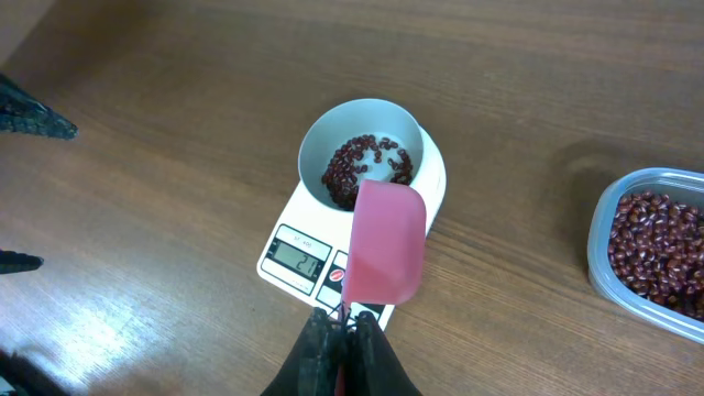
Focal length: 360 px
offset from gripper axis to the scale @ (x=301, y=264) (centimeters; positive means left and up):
(5.1, -15.0)
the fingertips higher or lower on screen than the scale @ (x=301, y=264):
lower
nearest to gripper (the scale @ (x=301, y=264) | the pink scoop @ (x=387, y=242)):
pink scoop
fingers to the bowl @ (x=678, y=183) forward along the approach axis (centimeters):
18.2
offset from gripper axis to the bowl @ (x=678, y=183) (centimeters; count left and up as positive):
(-25.1, -3.1)
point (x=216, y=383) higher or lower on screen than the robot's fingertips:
lower
